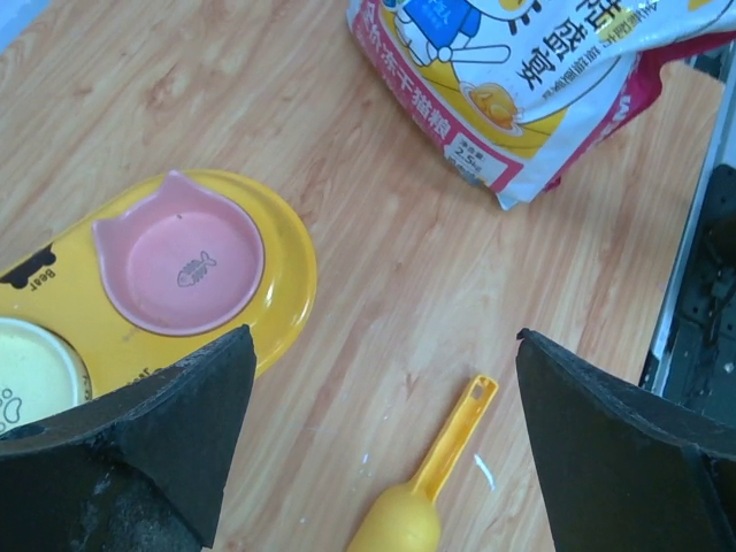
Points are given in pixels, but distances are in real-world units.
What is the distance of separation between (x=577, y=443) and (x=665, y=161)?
1.852ft

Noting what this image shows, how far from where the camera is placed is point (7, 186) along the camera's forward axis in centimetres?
46.3

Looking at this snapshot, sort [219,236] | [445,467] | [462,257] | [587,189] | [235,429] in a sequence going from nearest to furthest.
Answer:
[235,429], [445,467], [219,236], [462,257], [587,189]

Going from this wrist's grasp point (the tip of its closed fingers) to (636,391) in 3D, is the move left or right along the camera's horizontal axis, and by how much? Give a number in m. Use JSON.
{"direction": "right", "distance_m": 0.049}

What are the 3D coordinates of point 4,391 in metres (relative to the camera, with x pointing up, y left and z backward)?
(-0.087, 0.274, -0.381)

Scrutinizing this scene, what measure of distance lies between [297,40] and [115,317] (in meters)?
0.346

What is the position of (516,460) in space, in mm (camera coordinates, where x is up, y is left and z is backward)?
(-166, -134, -439)

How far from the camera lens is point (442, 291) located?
0.477 m

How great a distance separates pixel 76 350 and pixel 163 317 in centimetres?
6.6

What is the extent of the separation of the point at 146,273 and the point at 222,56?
0.817 feet

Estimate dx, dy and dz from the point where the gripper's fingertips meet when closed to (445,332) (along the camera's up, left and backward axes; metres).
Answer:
(-0.035, -0.068, -0.317)

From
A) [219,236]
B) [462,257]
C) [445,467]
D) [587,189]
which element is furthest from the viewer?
[587,189]

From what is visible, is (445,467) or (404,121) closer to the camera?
(445,467)

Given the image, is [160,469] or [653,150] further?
[653,150]

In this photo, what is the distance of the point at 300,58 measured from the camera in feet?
1.765

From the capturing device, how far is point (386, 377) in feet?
1.470

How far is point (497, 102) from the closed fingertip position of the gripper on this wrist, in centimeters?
30.5

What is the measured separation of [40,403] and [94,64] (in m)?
0.335

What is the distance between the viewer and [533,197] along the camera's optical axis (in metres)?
0.476

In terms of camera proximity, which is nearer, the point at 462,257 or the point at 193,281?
the point at 193,281

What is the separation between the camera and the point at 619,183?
0.535 m

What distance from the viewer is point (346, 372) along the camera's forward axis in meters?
0.447

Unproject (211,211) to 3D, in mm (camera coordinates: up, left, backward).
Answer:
(58, 139, -449)

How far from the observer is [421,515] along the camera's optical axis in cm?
38.3

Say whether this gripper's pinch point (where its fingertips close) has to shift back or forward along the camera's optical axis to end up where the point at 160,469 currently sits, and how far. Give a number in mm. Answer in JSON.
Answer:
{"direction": "back", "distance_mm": 60}

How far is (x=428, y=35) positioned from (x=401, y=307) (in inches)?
9.35

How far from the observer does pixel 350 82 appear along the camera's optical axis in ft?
1.758
